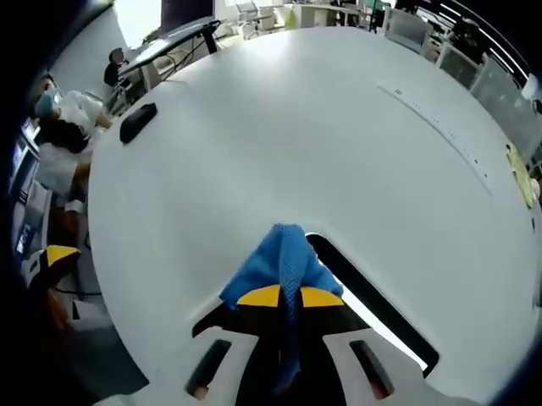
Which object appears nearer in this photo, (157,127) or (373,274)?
(373,274)

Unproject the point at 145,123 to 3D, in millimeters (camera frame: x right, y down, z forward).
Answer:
(-268, -164, 247)

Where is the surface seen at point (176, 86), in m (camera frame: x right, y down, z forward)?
(-0.247, -0.283, 0.295)

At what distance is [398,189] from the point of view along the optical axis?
0.537ft

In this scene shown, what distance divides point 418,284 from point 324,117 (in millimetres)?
224

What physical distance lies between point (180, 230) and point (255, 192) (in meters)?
0.09

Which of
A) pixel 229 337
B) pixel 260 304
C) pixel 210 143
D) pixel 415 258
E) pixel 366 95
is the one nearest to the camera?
pixel 229 337

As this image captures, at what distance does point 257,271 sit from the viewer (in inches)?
4.62

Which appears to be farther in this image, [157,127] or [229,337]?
[157,127]

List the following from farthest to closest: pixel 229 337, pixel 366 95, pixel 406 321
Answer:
pixel 366 95, pixel 406 321, pixel 229 337

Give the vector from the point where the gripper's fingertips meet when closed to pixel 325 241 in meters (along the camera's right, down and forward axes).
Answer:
(0.026, -0.026, 0.019)

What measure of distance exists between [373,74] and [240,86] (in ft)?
0.90

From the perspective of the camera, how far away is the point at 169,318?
0.428 feet

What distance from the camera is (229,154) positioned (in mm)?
194

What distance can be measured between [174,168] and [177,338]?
0.20 metres

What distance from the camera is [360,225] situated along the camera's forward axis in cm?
15.4

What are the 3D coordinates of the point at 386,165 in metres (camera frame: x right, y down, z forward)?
(0.120, -0.048, 0.175)

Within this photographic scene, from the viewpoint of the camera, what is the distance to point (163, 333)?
0.12 meters

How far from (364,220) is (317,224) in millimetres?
46

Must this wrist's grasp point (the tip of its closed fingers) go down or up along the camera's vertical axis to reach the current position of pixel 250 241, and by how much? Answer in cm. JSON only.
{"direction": "up", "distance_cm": 2.4}

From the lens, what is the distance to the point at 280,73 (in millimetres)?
262

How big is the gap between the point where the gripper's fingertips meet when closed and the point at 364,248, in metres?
0.07

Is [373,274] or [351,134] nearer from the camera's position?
[373,274]

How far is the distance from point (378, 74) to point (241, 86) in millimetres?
284

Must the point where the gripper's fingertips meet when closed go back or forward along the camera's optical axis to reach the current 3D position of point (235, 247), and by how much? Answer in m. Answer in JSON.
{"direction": "forward", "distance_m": 0.027}

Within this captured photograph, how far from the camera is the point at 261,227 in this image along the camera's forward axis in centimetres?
16.0

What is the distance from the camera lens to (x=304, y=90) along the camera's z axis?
0.23 m
